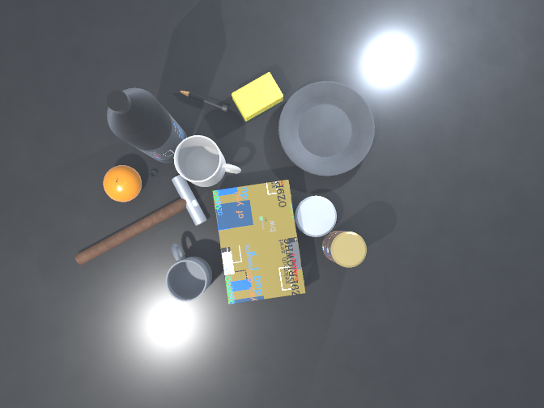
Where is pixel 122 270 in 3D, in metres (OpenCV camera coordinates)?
(-0.319, 0.142, 0.884)

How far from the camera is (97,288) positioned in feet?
2.891

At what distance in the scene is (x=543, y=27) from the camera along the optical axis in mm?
927

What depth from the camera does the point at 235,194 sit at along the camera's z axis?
83.4cm

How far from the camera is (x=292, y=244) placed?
0.832 meters

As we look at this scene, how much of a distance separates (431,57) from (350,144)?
261 millimetres

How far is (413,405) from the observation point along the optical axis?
2.897 feet

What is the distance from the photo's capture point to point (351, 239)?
0.775 meters

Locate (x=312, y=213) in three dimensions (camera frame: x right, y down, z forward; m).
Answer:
(0.083, 0.019, 0.863)

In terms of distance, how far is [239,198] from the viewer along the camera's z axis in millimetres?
834

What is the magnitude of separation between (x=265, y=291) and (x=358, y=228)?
0.239 m

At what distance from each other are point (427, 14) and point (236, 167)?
53.9cm

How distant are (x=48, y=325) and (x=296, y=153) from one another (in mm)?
641

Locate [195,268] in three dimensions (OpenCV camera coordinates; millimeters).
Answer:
(-162, 136, 883)

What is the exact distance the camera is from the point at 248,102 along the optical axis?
867 mm

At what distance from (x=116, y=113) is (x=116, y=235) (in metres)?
0.338

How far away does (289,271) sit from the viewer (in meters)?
0.829

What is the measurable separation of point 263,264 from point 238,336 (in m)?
0.177
